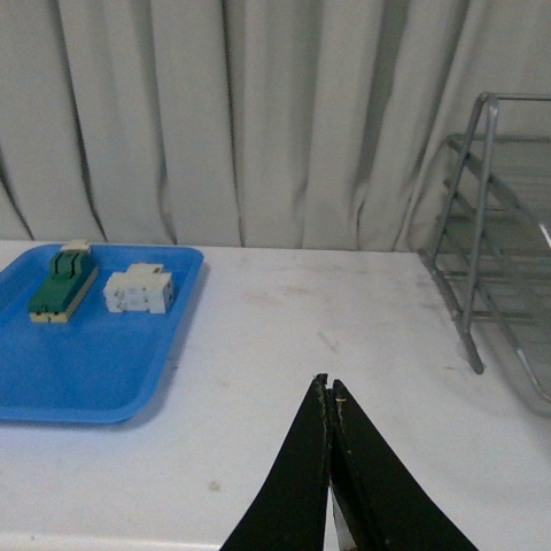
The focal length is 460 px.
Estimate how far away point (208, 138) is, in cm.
61.2
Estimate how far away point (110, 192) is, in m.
0.665
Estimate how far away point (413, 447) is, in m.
0.409
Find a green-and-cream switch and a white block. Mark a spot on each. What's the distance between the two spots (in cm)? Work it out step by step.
Green-and-cream switch: at (64, 288), depth ~ 57.2 cm
White block: at (139, 290), depth ~ 55.6 cm
Gap across the image ~ 9.9 cm
Depth gap = 57.2 - 55.6 = 1.6 cm
Total distance = sqrt(gap across the image**2 + depth gap**2) = sqrt(9.9**2 + 1.6**2) = 10.0 cm
